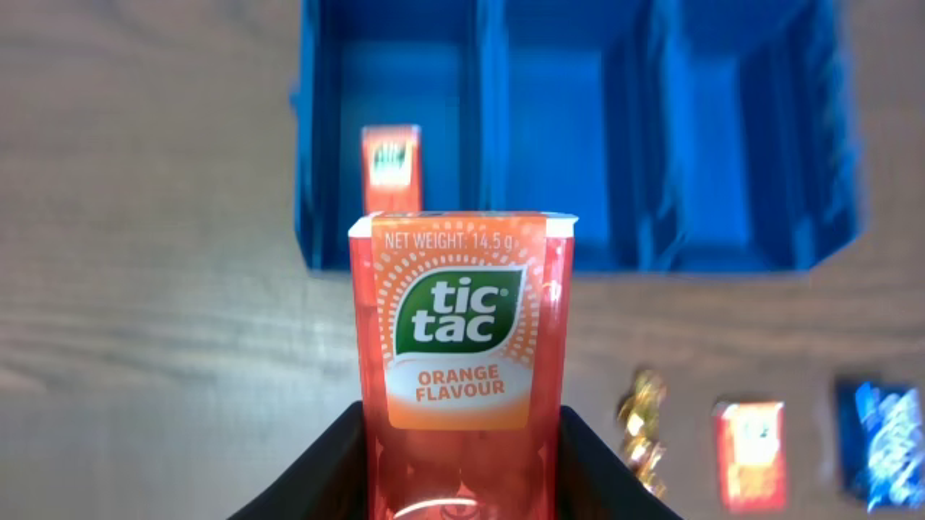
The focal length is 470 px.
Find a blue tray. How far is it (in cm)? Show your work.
Pixel: (646, 116)
Opposite edges: (298, 136), (853, 136)
Span in pixels = 853 − 298 = 555 px
Actual span ≈ 29.5 cm
Depth = focal length × actual span / span in pixels = 470 × 29.5 / 555 = 25.0 cm
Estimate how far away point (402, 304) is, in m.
0.071
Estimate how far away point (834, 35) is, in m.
0.260
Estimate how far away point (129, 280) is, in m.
0.291
